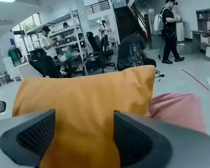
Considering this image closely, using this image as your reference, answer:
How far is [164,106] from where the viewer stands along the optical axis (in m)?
0.235

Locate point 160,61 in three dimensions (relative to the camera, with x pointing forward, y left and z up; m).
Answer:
(2.631, -1.575, 0.571)

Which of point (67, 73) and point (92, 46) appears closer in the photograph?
point (67, 73)

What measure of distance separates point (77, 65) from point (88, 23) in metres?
1.315

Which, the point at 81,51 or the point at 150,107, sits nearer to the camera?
the point at 150,107

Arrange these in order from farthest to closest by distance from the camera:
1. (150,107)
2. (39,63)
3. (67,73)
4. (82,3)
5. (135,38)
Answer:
(82,3)
(67,73)
(135,38)
(39,63)
(150,107)

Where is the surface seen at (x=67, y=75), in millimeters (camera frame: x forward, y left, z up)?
(1781, 723, 159)

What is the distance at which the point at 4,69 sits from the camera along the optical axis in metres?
3.197

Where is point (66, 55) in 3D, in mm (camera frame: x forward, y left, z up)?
(2271, 989, 711)

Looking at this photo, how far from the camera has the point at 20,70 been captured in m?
2.088

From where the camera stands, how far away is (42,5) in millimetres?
2154

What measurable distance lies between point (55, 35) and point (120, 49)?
206.3 centimetres

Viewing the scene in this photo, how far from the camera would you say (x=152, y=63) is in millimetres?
1716

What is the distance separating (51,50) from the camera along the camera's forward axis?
212.2cm

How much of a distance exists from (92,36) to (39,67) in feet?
5.856

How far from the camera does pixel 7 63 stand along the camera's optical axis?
10.984 ft

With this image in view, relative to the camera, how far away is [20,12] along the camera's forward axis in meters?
2.062

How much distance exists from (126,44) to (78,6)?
81.61 inches

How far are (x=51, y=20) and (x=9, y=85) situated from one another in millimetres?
3110

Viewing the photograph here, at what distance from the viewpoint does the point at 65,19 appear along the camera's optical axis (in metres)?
2.301

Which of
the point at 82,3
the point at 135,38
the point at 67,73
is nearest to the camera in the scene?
the point at 135,38

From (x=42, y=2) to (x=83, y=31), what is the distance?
192.4 centimetres

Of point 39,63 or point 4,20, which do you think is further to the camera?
point 4,20
